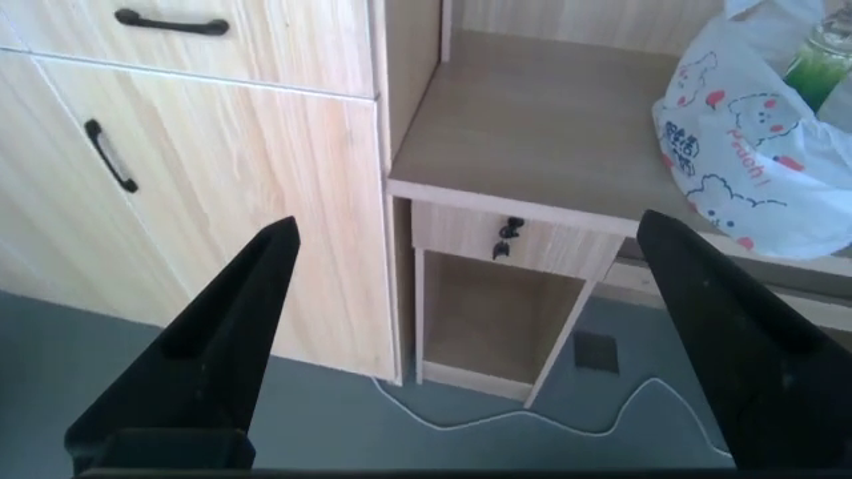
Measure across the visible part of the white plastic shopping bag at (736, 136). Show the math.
Physical size ≈ 16.6 cm
Endpoints: (663, 153), (816, 119)
Apparent size = √((816 − 663)² + (153 − 119)²) = 157 px
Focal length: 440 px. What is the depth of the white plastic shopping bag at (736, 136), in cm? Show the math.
Distance = focal length × physical size / apparent size = 440 × 16.6 / 157 = 46.5 cm
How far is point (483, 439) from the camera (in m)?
1.04
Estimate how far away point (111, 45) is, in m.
0.53
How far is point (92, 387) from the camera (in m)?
1.17
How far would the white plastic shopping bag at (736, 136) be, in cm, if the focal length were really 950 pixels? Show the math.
Distance = focal length × physical size / apparent size = 950 × 16.6 / 157 = 100.4 cm
